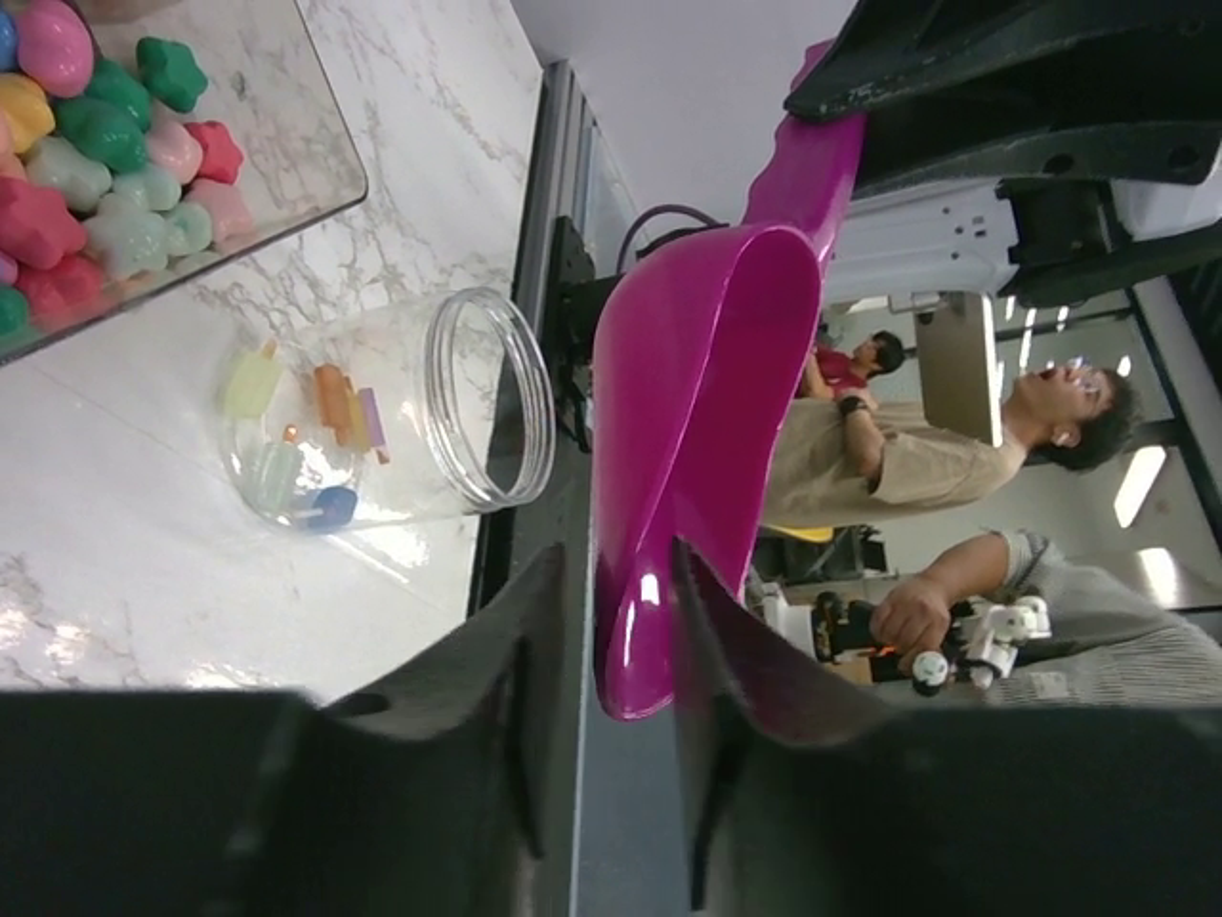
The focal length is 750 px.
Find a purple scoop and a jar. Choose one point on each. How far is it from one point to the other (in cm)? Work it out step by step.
Purple scoop: pixel (707, 329), depth ~ 14.9 cm
Jar: pixel (363, 419), depth ~ 26.7 cm
Gap across the image ~ 11.0 cm
Depth gap = 26.7 - 14.9 = 11.8 cm
Straight-line distance = sqrt(gap across the image**2 + depth gap**2) = sqrt(11.0**2 + 11.8**2) = 16.1 cm
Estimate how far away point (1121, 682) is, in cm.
84.1
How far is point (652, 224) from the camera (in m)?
0.904
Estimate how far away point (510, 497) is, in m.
0.281
